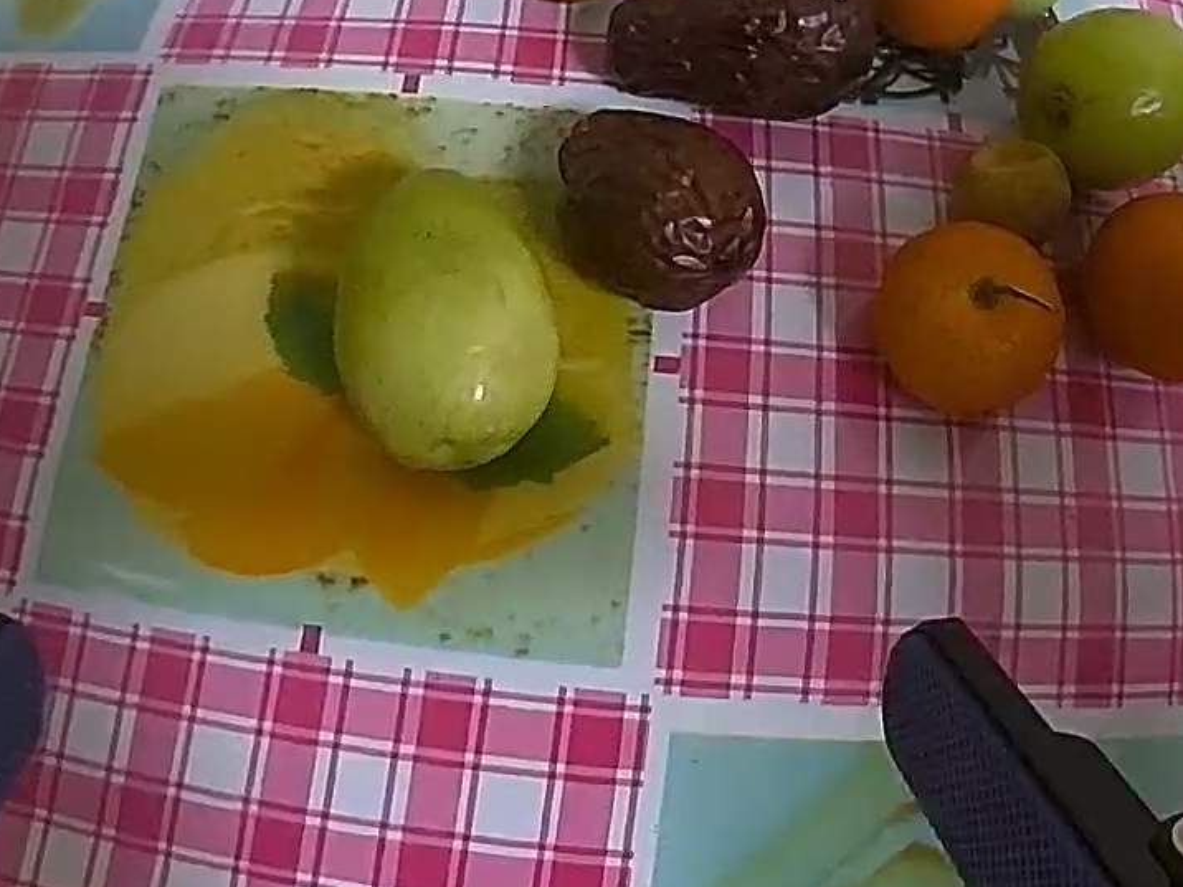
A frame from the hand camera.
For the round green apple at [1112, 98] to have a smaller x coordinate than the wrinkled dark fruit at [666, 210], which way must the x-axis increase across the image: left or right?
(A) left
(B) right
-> A
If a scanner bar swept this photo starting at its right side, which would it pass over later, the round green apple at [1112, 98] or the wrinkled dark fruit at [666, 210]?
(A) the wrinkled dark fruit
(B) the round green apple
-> A
